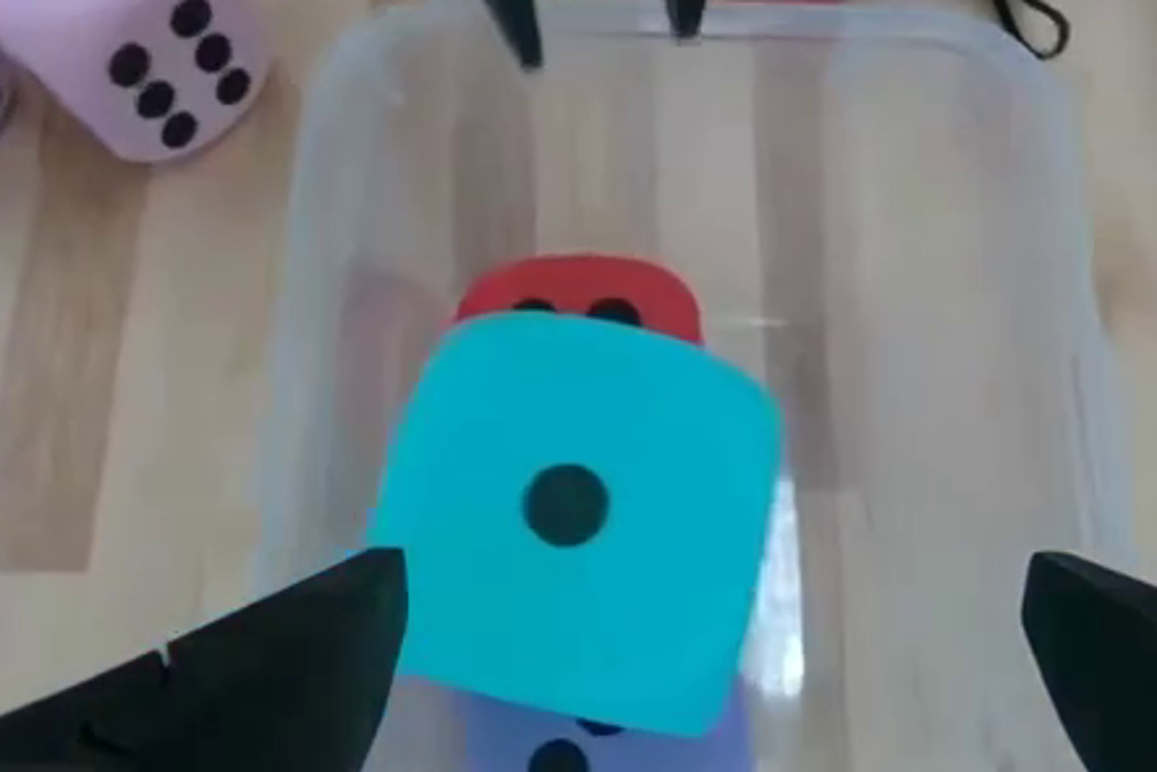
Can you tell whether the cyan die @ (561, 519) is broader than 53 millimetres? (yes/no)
Yes
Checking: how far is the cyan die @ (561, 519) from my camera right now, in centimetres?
17.0 centimetres from the camera.
